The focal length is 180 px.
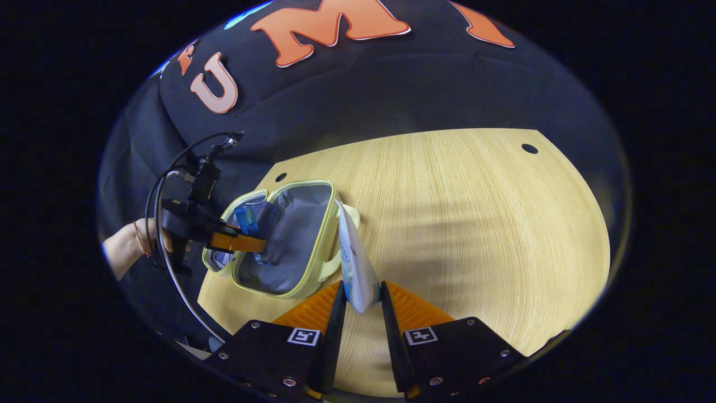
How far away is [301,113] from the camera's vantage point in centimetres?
49.2

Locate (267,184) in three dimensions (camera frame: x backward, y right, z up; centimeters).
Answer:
(-68.2, -38.6, 10.7)

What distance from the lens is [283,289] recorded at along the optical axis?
30.5 cm

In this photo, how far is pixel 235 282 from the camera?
0.263 meters

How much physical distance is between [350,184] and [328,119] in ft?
0.879

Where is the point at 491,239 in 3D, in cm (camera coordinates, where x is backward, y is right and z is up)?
(-24.9, 23.4, -6.5)

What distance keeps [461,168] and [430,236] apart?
217 mm

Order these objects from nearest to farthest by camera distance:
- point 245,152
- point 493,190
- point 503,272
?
point 503,272
point 493,190
point 245,152

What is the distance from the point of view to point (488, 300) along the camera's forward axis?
0.612ft

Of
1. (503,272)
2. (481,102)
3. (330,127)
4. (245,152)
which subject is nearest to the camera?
(503,272)

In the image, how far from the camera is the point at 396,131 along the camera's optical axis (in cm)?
53.0

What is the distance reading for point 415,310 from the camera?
3.73 inches

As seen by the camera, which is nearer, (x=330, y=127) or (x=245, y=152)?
(x=330, y=127)

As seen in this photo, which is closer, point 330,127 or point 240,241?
point 240,241

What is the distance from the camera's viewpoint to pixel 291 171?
2.165ft

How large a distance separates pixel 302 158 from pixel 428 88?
561mm

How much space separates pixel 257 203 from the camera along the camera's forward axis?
0.503 m

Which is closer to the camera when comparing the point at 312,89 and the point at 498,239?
the point at 498,239

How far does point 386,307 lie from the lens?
10.4 cm

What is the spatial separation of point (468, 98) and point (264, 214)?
0.664 metres

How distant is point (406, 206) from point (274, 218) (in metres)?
0.330

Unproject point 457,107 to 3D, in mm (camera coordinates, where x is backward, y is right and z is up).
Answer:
(-389, 288, 329)

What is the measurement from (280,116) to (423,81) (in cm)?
46.5
